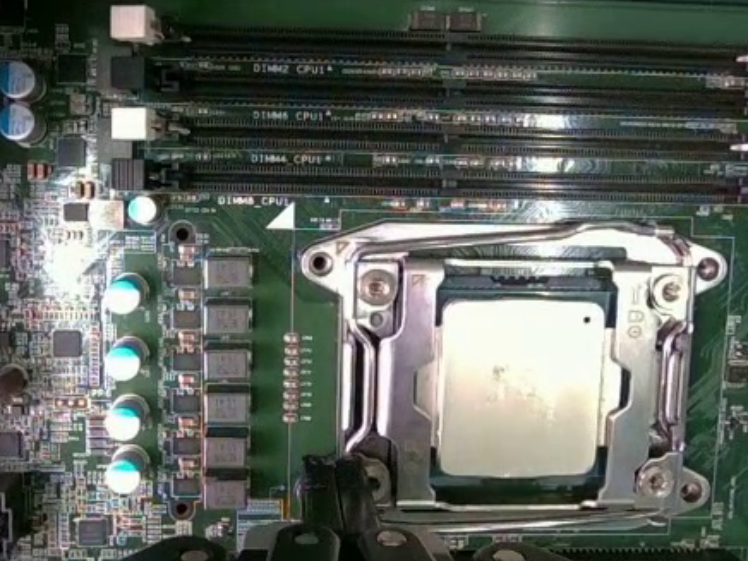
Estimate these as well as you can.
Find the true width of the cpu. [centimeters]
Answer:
4.0 cm
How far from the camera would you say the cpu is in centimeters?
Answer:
16.0 cm
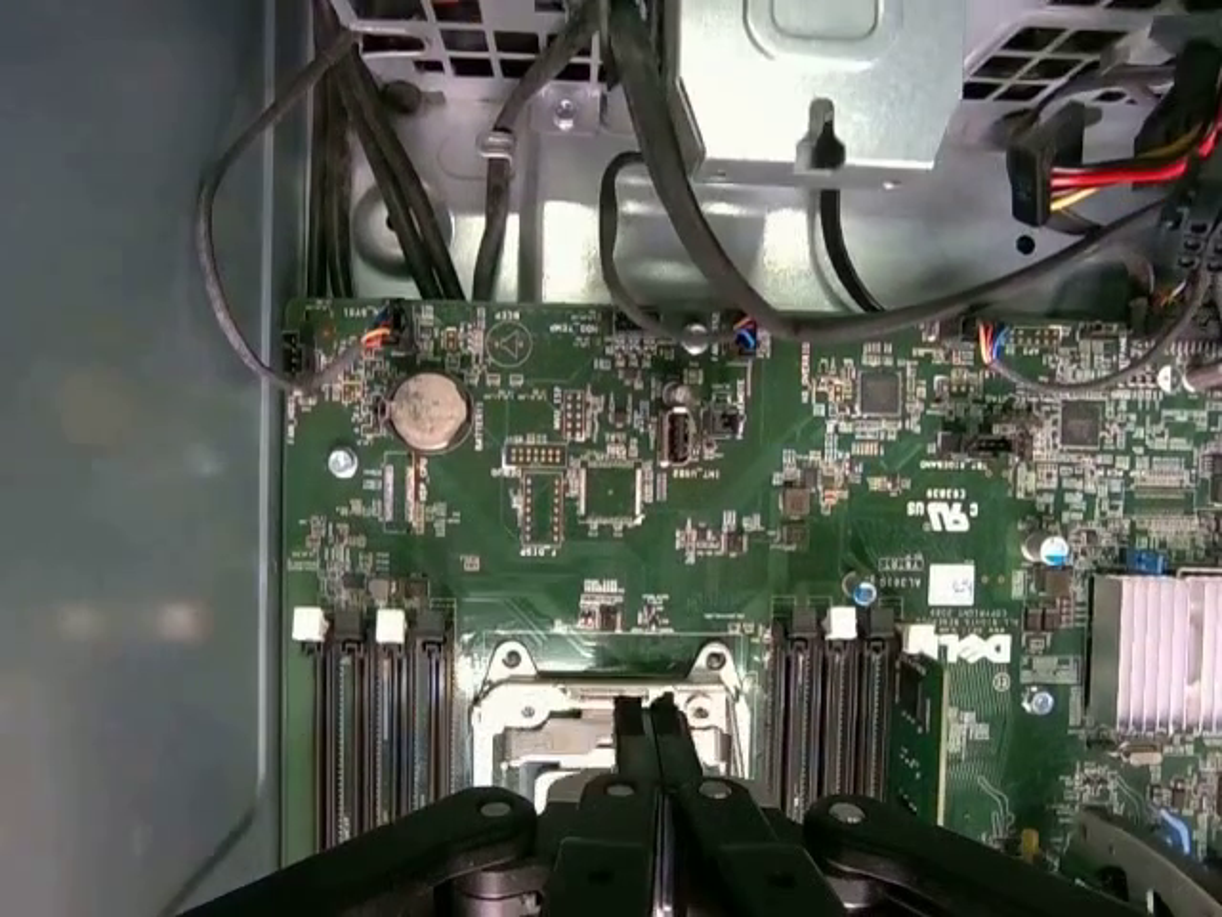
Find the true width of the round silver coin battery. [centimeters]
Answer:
2.3 cm
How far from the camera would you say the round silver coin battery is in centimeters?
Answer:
20.1 cm
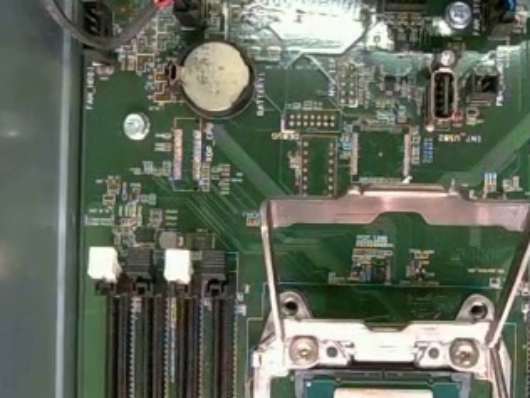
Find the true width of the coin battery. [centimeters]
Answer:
2.4 cm
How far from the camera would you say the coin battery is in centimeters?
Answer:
19.4 cm
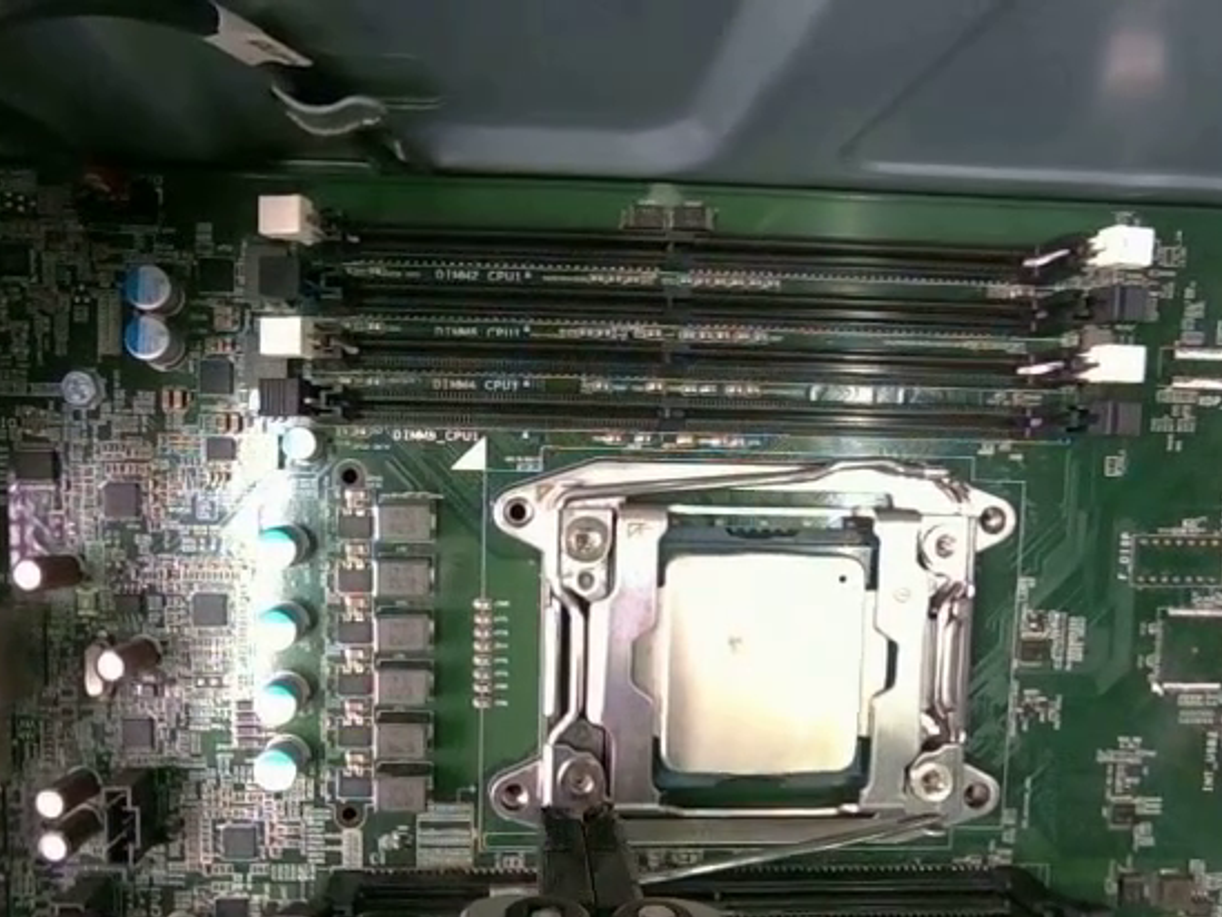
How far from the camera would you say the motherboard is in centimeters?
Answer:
16.8 cm
